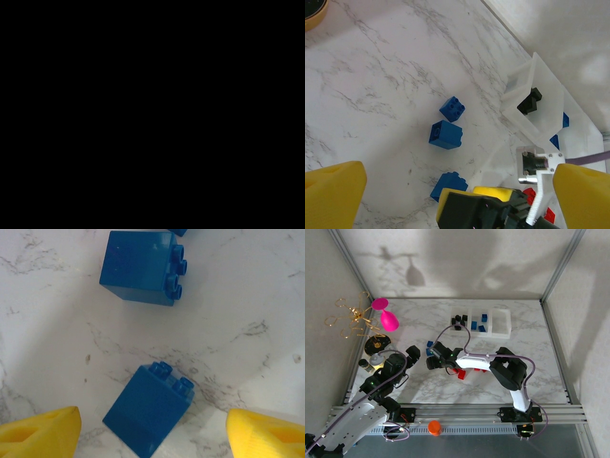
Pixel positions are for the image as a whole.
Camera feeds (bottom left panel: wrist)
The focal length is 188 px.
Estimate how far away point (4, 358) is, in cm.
16.7
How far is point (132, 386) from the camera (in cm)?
9.7
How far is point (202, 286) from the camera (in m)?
0.121
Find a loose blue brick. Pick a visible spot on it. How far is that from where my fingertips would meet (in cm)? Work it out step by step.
Where the fingertips would meet: at (153, 417), depth: about 9.3 cm
Loose blue brick: at (150, 413), depth: about 9.4 cm
Forward = object depth - fingertip depth = 9.4 - 9.3 = 0.1 cm
Right of the fingertips: about -0.2 cm
Down from the fingertips: about -0.2 cm
Distance = sqrt(forward^2 + right^2 + down^2) = sqrt(0.1^2 + (-0.2)^2 + (-0.2)^2) = 0.3 cm
